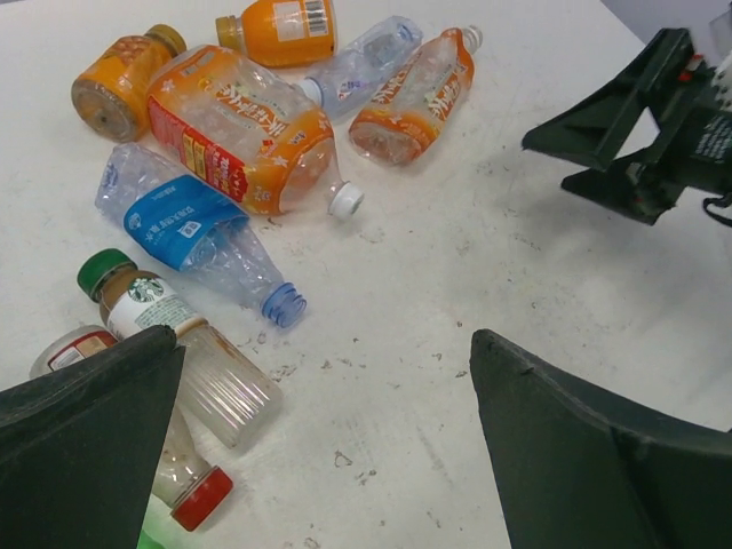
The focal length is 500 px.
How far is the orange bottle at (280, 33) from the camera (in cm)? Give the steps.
Physical span ≈ 11.6 cm
Edges: (217, 33), (335, 33)
Span in the image = 335 - 217 = 118 px
Distance from the camera = focal length × physical span / span in the image = 500 × 11.6 / 118 = 49.2 cm
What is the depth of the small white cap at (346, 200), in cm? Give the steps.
Physical span ≈ 3.0 cm
Edges: (337, 217), (356, 185)
Span in the image = √((356 - 337)² + (217 - 185)²) = 37 px
Distance from the camera = focal length × physical span / span in the image = 500 × 3.0 / 37 = 40.5 cm
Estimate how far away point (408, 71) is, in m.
0.510
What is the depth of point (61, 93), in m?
0.465
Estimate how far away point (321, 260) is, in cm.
43.5
